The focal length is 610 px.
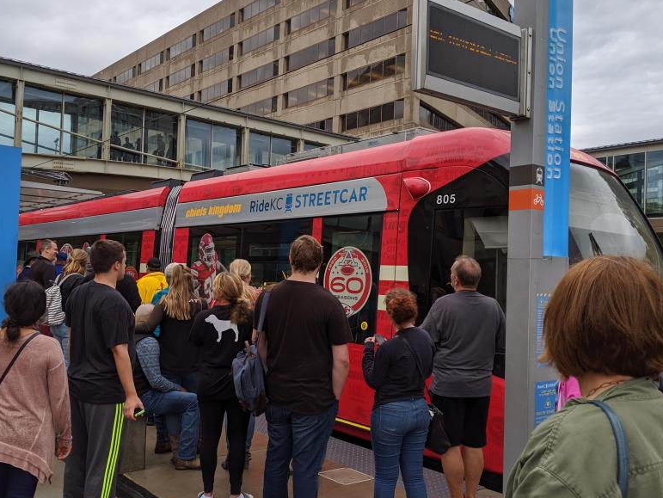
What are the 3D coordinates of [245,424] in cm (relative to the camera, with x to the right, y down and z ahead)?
(-63, 128, 440)

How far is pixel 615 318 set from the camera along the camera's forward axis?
1.36 meters

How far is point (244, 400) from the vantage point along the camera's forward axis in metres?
3.91

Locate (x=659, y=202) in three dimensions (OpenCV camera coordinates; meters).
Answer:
(15.46, -2.18, 29.46)

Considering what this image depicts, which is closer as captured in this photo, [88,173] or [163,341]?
[163,341]

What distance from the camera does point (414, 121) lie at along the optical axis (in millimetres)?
39202

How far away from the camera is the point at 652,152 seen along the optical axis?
1150 inches

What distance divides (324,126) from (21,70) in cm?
2653

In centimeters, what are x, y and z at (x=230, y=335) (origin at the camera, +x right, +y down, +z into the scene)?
(-74, 64, 442)

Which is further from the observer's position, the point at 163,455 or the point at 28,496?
the point at 163,455

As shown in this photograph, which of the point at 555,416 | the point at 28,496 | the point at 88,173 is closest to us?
the point at 555,416

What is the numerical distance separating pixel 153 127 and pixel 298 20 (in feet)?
86.8

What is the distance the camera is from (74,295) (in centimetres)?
386

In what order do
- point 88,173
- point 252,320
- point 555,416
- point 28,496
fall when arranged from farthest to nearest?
point 88,173 > point 252,320 > point 28,496 > point 555,416

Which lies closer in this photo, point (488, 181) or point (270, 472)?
point (270, 472)

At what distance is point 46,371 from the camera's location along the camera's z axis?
3186mm

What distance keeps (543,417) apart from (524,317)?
638mm

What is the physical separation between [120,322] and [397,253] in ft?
9.20

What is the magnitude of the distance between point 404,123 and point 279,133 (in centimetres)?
1217

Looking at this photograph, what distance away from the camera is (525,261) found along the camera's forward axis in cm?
360

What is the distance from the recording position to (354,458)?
5.60m

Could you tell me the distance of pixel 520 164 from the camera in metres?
3.67

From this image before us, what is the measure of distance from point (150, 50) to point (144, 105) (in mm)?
47956
